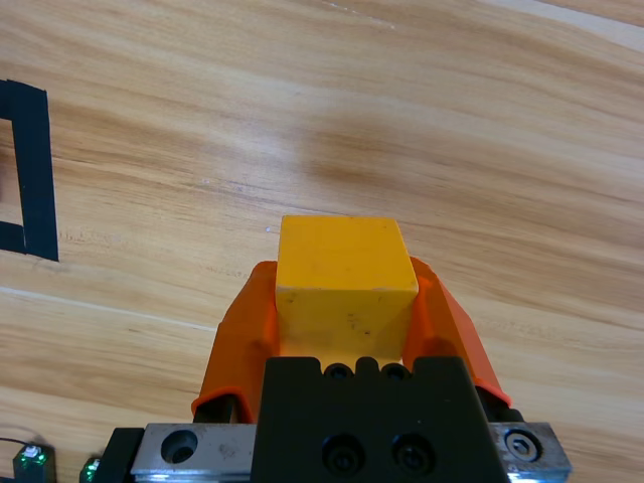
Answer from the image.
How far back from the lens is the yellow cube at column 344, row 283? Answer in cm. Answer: Looks like 11.3 cm.
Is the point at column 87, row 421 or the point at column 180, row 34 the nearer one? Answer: Closer: the point at column 180, row 34
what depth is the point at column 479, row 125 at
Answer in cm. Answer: Maybe 20.5 cm.
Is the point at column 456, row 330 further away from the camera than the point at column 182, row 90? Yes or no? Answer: no
